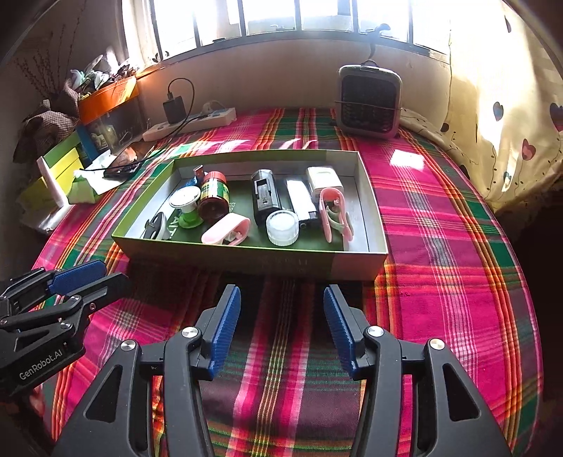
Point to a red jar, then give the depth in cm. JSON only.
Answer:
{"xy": [213, 197], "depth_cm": 19.5}

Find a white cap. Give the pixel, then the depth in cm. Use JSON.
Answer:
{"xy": [282, 227], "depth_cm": 17.8}

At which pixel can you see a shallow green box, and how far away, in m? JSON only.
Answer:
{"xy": [246, 258], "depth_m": 0.152}

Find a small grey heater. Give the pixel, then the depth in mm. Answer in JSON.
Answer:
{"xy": [369, 100], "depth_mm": 288}

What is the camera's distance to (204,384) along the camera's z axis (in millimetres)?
114

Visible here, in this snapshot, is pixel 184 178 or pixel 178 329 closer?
pixel 178 329

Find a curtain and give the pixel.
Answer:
(503,105)

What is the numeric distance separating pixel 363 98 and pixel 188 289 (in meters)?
0.37

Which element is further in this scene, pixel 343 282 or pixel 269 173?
pixel 269 173

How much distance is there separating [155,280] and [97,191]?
0.24 m

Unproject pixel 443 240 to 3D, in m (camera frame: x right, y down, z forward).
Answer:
(0.166, 0.005, 0.174)

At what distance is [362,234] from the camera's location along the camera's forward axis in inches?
7.45

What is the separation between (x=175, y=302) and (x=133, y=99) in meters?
0.70

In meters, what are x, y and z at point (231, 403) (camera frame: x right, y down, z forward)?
(-0.031, 0.106, 0.105)

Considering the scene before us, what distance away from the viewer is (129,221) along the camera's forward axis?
190 millimetres

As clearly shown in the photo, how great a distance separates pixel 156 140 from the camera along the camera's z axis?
1.480 ft

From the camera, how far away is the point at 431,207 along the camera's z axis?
0.684 feet

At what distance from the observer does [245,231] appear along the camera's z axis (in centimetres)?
19.4

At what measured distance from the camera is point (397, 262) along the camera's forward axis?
0.17m

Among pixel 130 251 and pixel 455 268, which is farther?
pixel 130 251

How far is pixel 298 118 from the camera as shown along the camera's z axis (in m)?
0.43

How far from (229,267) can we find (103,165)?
0.39m

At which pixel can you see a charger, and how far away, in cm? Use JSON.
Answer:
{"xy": [174, 110], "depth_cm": 43.0}
